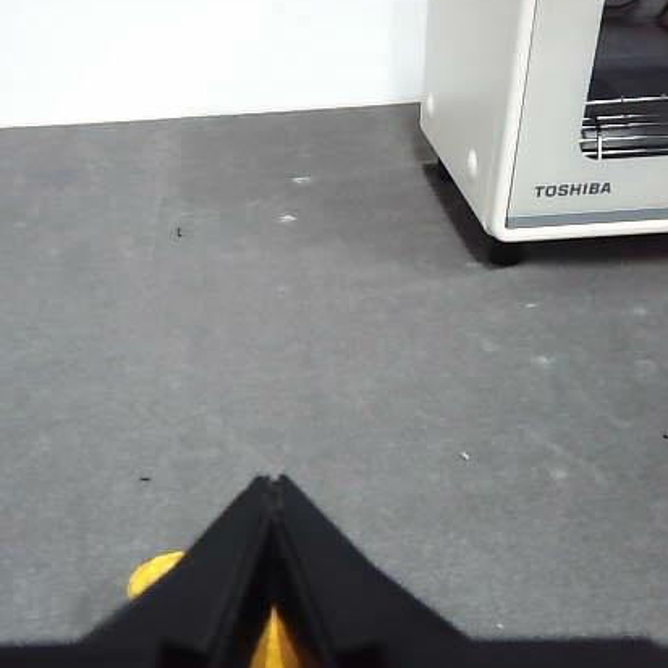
Q1. right of the claw: the oven @ <607, 94>? Reply YES or NO.
A1. YES

Q2. camera to the oven @ <607, 94> distance pls
In centimeters, please. Tell me briefly.
A2. Approximately 36.6 cm.

Q3. To center the gripper's aim on the oven @ <607, 94>, which vertical direction in the camera picture? Answer in a sentence.
A3. Move up in the image.

